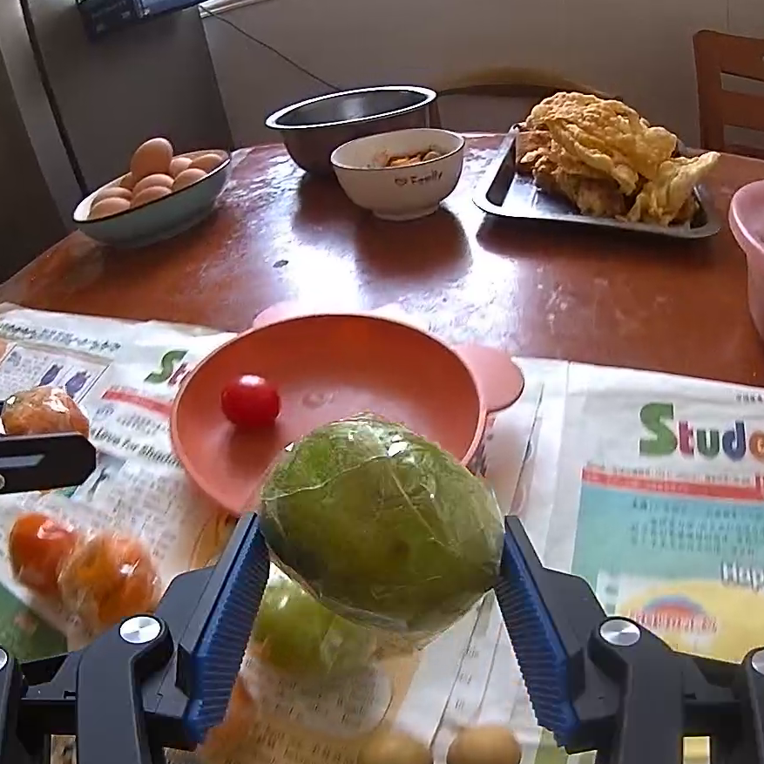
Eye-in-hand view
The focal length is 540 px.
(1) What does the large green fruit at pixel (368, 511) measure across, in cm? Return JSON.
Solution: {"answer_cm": 5.1}
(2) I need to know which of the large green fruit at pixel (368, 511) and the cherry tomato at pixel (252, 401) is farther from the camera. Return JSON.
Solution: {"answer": "cherry tomato"}
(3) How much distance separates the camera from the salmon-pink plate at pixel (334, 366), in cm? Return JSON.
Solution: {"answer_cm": 29.4}
